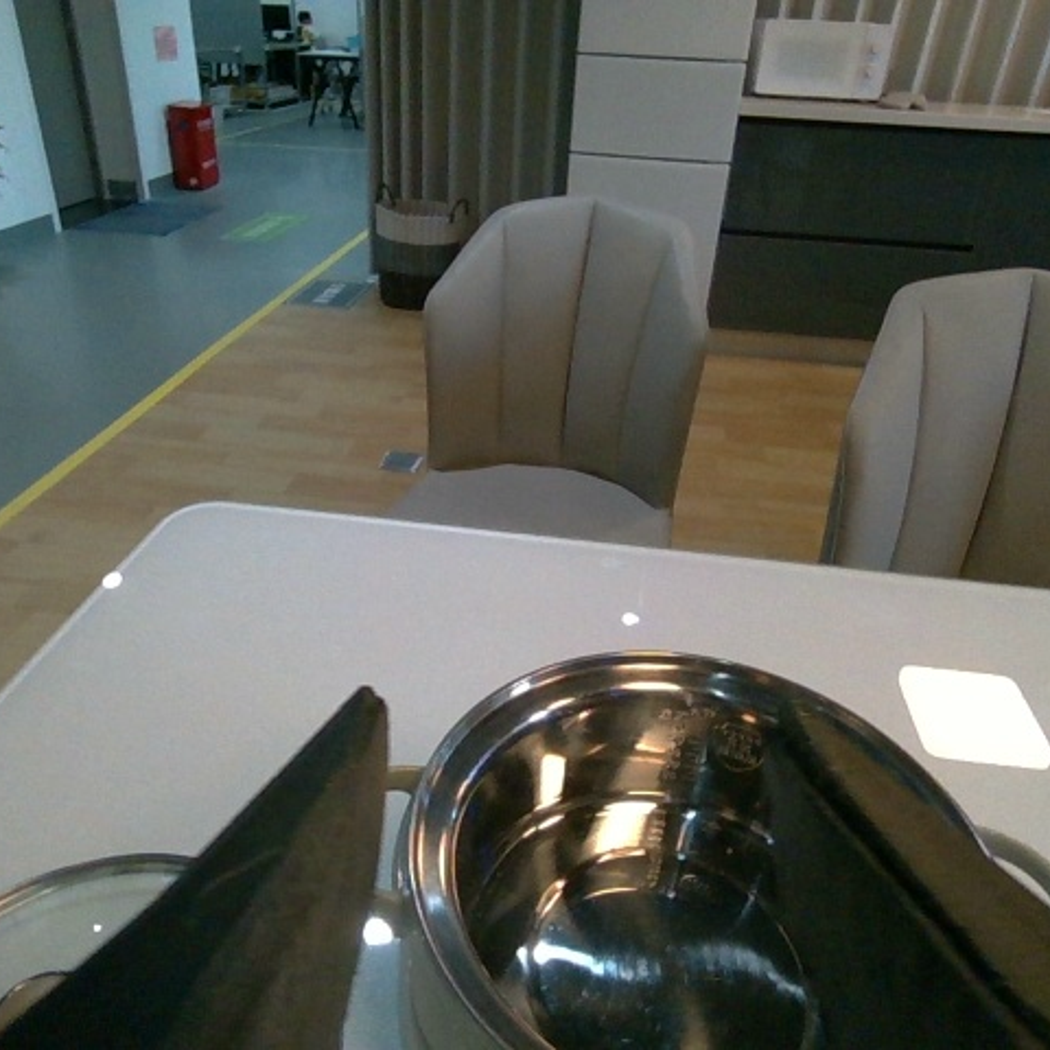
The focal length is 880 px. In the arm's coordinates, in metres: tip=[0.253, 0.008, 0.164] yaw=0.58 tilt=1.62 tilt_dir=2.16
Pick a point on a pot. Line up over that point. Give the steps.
Pot: pixel (650, 878)
Where the gripper would land: below the picture
Gap right in the picture ~ 0.080 m
Gap up in the picture ~ 0.233 m
Picture right, in the arm's axes = (cos(yaw), sin(yaw)) = (cos(0.58), sin(0.58)) = (0.836, 0.548)
Picture up, in the arm's axes = (-sin(yaw), cos(yaw)) = (-0.548, 0.836)
Move = gap right * picture right + gap up * picture up = 0.080 * (0.836, 0.548) + 0.233 * (-0.548, 0.836) = (-0.061, 0.239) m
Goal = tip + move = (0.253, 0.008) + (-0.061, 0.239) = (0.192, 0.247) m
Distance to move = sqrt((-0.061)**2 + 0.239**2) = 0.247 m
Lined up to begin with (within 0.02 m)? 0.247 >= 0.02, so no
